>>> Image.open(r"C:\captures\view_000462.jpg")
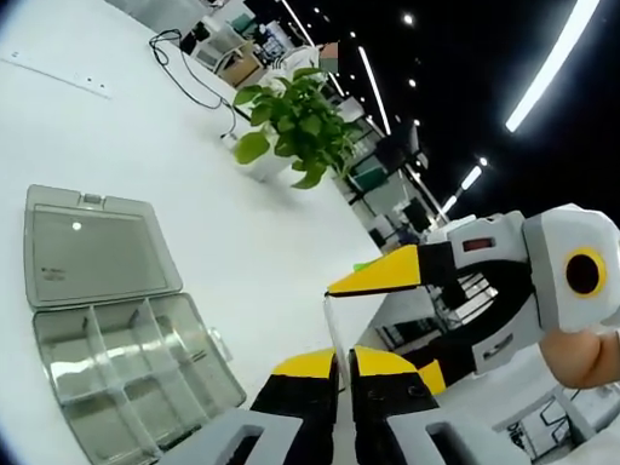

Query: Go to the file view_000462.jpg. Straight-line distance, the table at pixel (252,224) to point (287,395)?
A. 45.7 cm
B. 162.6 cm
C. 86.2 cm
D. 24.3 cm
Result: A
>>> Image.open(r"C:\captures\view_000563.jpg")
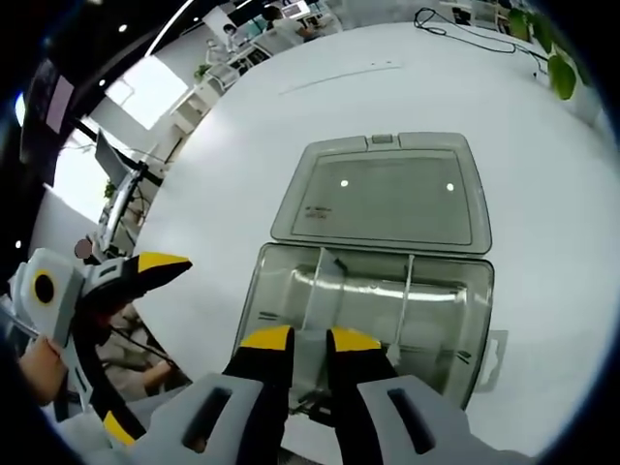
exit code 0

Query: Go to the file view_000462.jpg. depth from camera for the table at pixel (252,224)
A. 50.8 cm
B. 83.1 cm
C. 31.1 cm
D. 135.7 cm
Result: A
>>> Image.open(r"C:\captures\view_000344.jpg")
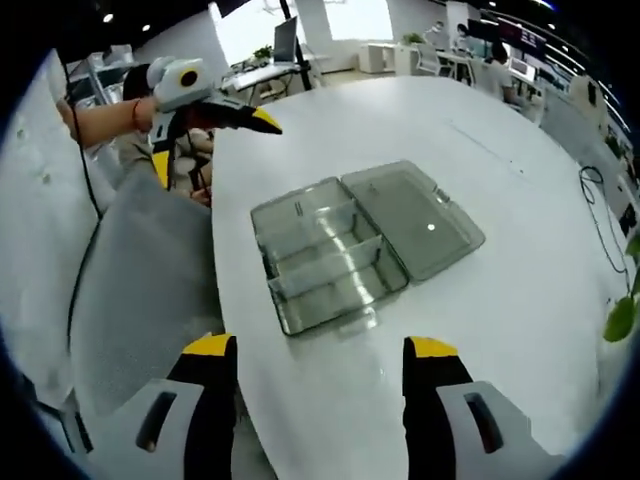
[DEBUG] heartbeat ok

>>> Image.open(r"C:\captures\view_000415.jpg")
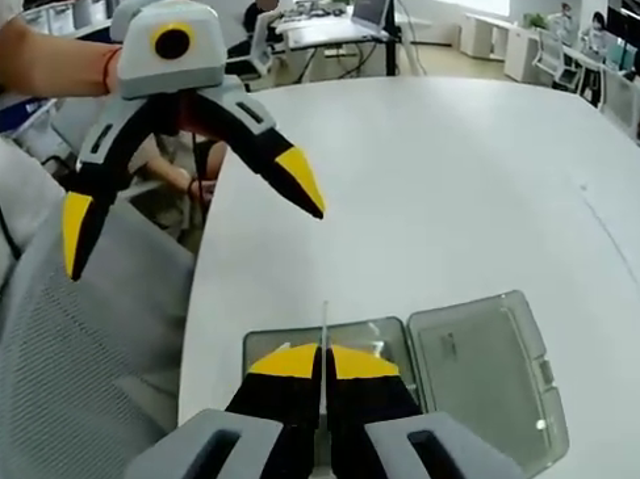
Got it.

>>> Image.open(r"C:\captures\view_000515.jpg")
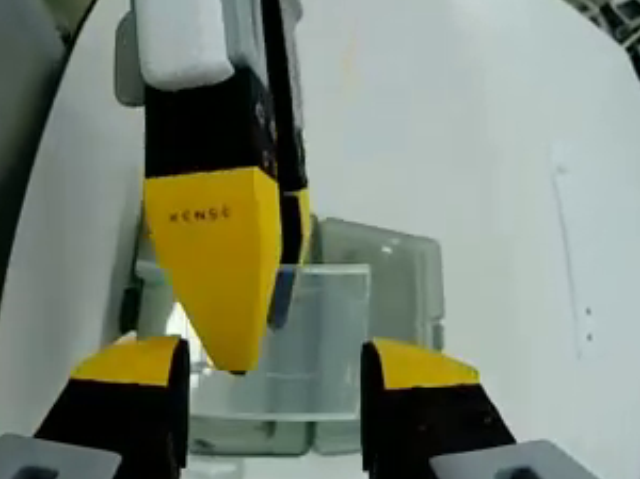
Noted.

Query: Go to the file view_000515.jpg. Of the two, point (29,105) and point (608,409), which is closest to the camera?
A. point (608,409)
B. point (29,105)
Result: B
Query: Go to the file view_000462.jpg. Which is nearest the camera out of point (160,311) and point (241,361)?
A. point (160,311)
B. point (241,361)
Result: A
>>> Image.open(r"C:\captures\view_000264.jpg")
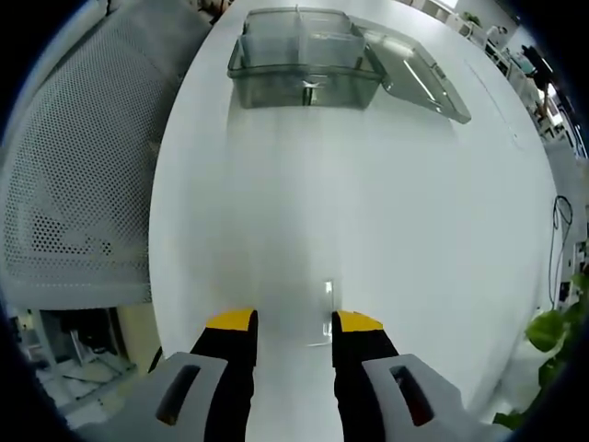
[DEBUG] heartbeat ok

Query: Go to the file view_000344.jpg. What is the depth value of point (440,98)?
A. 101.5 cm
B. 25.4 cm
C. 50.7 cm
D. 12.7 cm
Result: C
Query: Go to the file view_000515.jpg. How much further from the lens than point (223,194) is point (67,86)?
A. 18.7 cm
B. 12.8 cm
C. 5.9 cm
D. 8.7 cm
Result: A
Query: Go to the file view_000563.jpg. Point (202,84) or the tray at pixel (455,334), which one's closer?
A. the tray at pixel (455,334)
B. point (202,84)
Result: A
